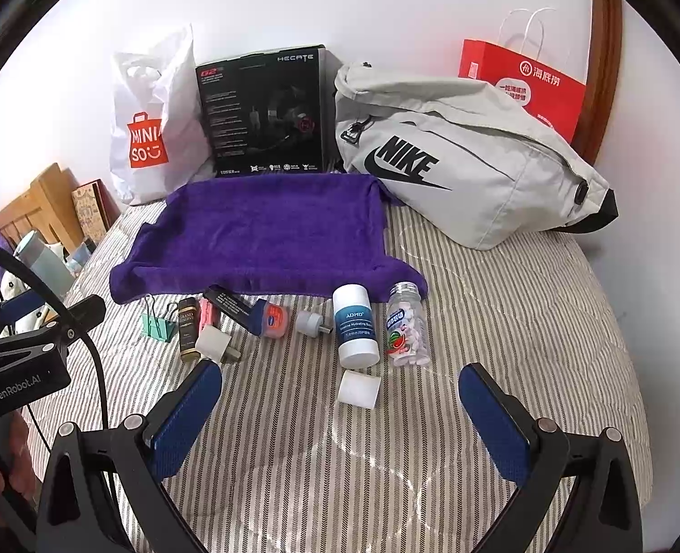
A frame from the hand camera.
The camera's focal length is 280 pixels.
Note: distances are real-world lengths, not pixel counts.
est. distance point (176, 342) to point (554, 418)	16.3 in.
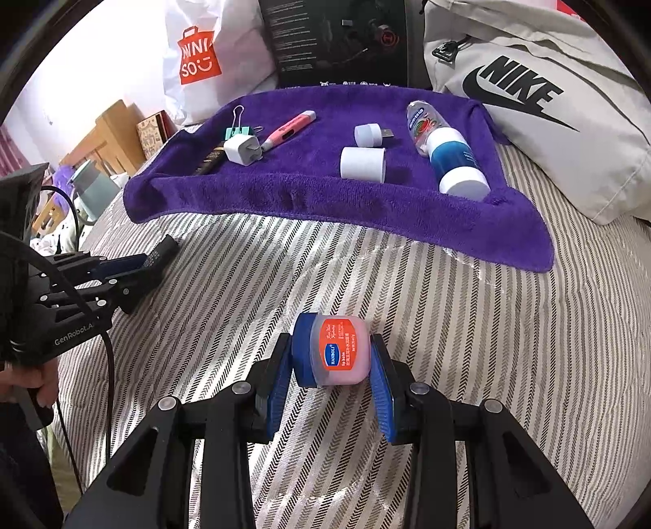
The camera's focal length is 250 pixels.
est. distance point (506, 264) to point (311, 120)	10.1 in.
